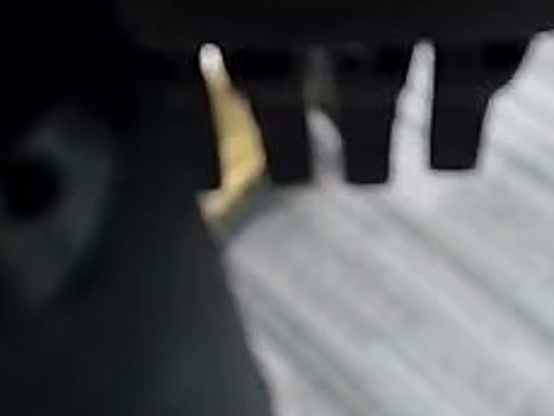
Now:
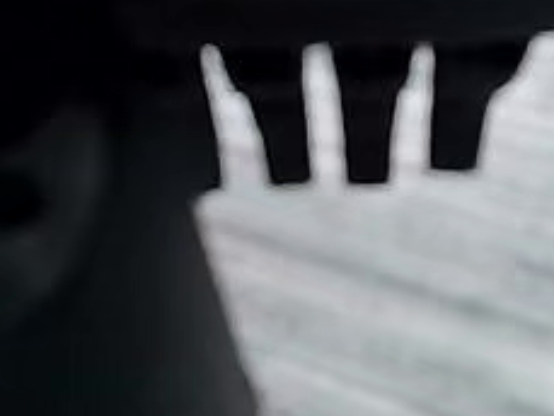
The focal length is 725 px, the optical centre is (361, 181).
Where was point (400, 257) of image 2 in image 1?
[541, 294]
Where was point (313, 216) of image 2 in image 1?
[464, 218]
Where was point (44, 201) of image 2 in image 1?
on the gripper
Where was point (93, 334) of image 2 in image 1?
on the gripper
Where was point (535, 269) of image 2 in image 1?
out of view
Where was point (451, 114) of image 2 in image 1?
on the gripper
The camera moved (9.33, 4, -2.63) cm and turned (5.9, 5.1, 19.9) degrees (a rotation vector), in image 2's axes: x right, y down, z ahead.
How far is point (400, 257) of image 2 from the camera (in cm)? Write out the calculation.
Match in image 1: (541, 294)
Lens distortion: small
Corrected for the turn = (541, 294) rotated by (-5.9, -5.1, -19.9) degrees = (518, 310)
Parallax in x = 518 - 400 = 118 px
Pixels from centre = 518 - 361 = 157 px
Depth = (focal length * move right - pixels from centre * move ahead) / parallax = (725 * 9.33 - 157 * (-2.63)) / 118 = (6764.25 - (-412.91)) / 118 = 7177.16 / 118 = 60.8 cm
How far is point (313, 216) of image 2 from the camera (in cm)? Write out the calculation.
Match in image 1: (464, 218)
Lens distortion: small
Corrected for the turn = (464, 218) rotated by (-5.9, -5.1, -19.9) degrees = (420, 265)
Parallax in x = 420 - 313 = 107 px
Pixels from centre = 420 - 361 = 59 px
Depth = (focal length * move right - pixels from centre * move ahead) / parallax = (725 * 9.33 - 59 * (-2.63)) / 107 = (6764.25 - (-155.17)) / 107 = 6919.42 / 107 = 64.7 cm
